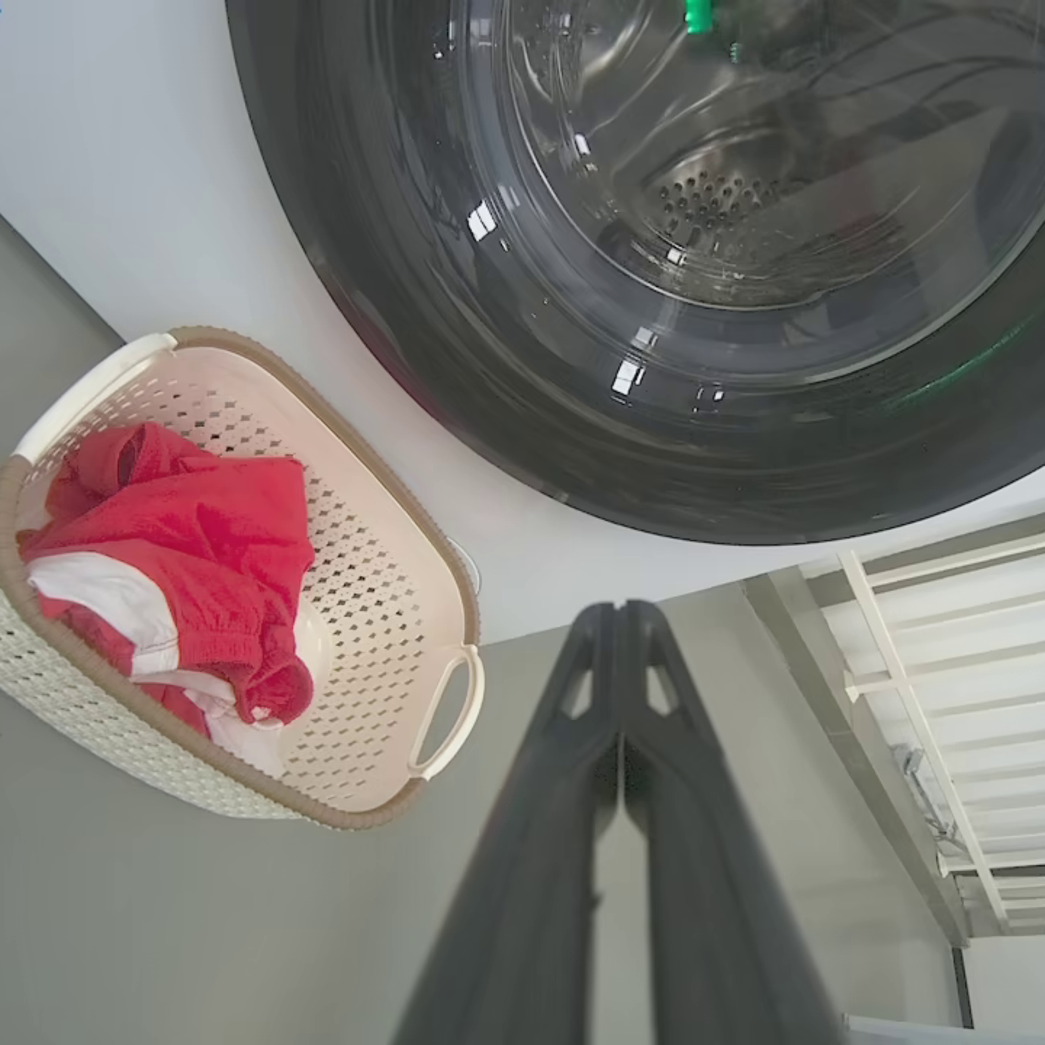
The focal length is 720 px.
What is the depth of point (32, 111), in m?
0.392
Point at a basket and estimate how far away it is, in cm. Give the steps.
Pixel: (195, 379)
Edges: (110, 762), (361, 440)
Size in pixels = √((361 - 110)² + (762 - 440)²) = 408 px
Real size ≈ 23.7 cm
Distance = focal length · real size / size in pixels = 720 · 23.7 / 408 = 41.8 cm
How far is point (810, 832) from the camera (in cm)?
150.7
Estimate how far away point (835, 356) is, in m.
0.420
